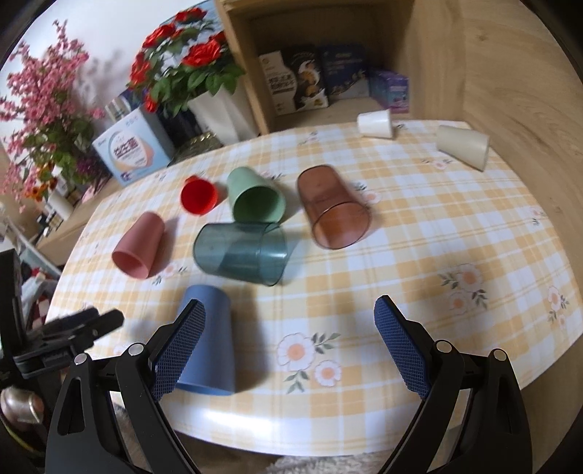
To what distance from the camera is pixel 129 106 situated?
0.549 meters

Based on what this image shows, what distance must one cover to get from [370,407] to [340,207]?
202 mm

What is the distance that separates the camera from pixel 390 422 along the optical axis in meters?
0.137

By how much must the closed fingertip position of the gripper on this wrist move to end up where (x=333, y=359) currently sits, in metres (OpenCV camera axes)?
(0.042, 0.074, 0.061)

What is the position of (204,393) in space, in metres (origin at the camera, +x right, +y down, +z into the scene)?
(-0.087, 0.159, 0.186)

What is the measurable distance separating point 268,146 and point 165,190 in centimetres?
26.8

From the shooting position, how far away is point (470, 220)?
239 millimetres

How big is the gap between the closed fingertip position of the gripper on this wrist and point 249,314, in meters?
0.128

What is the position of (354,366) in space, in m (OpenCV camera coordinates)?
(0.062, 0.115, 0.181)

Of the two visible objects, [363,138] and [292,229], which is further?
[363,138]

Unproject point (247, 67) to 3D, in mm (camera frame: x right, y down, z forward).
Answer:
(-88, -380, 376)

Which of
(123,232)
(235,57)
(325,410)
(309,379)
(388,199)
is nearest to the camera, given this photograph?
(325,410)

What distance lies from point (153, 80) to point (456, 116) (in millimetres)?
744

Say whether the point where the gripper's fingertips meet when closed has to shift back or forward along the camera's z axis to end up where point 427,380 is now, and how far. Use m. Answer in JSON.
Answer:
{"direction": "back", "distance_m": 0.073}

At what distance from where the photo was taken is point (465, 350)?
15.3 cm

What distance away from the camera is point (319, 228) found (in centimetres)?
24.5

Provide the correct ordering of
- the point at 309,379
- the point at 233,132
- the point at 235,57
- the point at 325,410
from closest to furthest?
the point at 325,410 → the point at 309,379 → the point at 235,57 → the point at 233,132

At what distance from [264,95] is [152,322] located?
577mm

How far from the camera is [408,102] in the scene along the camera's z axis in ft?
1.593

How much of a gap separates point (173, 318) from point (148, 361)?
0.739 ft

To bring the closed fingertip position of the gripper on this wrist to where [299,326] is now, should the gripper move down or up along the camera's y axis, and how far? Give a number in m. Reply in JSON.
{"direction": "down", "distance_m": 0.050}

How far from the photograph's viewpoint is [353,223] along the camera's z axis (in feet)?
0.802

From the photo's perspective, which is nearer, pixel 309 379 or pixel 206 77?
pixel 309 379

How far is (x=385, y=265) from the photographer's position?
0.238 m

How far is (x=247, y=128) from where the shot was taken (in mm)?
524

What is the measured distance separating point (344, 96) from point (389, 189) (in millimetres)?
544

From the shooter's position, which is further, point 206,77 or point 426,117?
point 426,117
